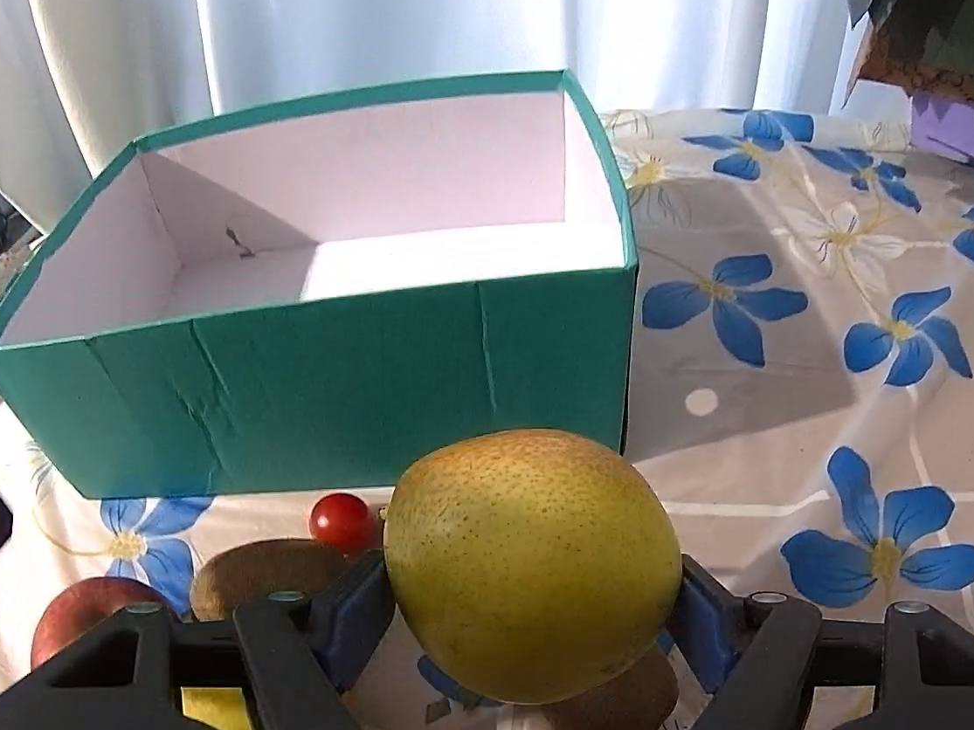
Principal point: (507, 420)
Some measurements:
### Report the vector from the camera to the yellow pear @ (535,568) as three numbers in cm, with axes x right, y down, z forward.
(0.2, 2.6, 10.6)

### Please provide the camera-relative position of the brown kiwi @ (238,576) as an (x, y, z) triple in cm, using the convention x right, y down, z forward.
(-10.6, 6.2, 22.0)

